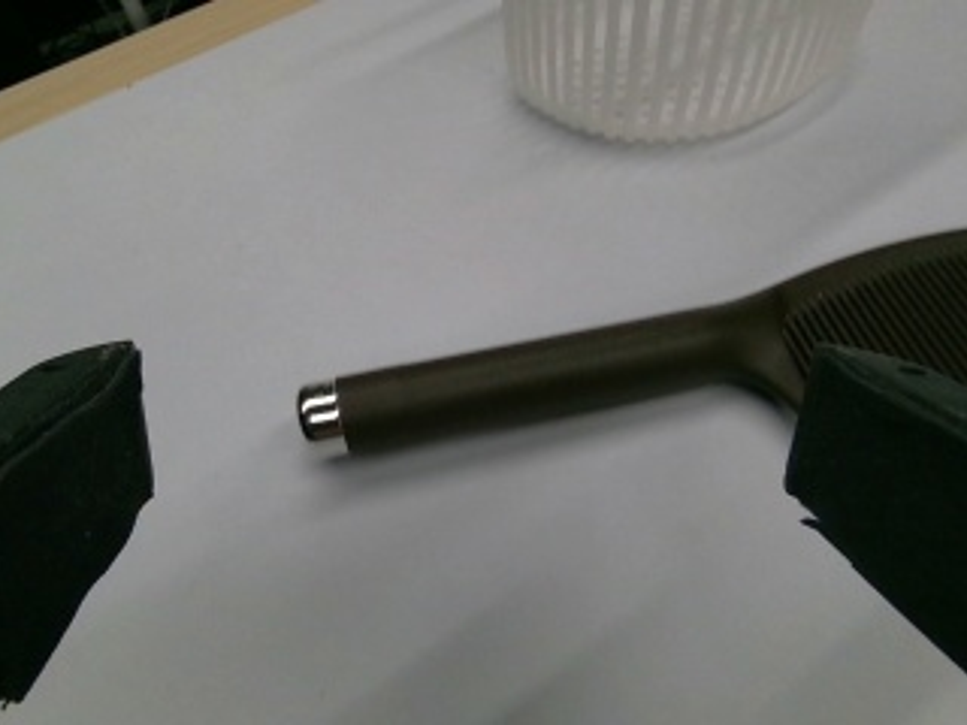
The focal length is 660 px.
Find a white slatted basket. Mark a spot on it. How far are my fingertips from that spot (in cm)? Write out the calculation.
Where the fingertips would meet: at (479, 406), depth ≈ 11.4 cm
White slatted basket: at (672, 61), depth ≈ 18.8 cm
Forward = object depth − fingertip depth = 18.8 − 11.4 = 7.4 cm
Right of the fingertips ≈ 6.2 cm
Down from the fingertips ≈ -9.4 cm
Total distance = √(forward² + right² + down²) = √(7.4² + 6.2² + (-9.4)²) = 13.5 cm
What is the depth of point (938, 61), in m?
0.22
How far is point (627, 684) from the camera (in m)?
0.12
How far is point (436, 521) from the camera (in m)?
0.15
